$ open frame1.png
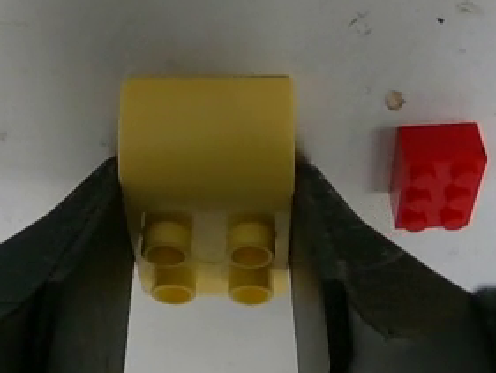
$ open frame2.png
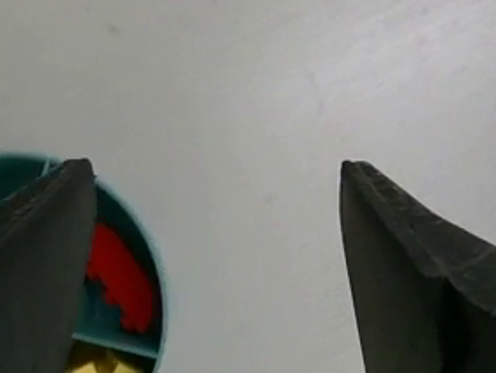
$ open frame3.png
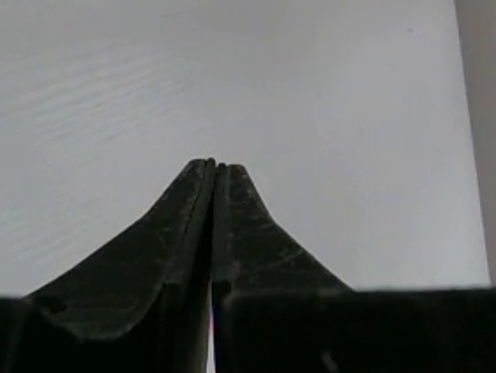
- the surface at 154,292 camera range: 81 mm.
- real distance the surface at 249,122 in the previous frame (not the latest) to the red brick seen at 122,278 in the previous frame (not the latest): 136 mm.
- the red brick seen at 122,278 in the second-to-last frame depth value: 338 mm.
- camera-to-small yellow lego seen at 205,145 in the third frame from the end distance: 126 mm.
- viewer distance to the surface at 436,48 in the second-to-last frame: 440 mm.
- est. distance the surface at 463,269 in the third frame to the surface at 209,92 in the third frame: 492 mm.
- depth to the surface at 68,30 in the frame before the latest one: 426 mm.
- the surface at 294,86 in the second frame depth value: 431 mm.
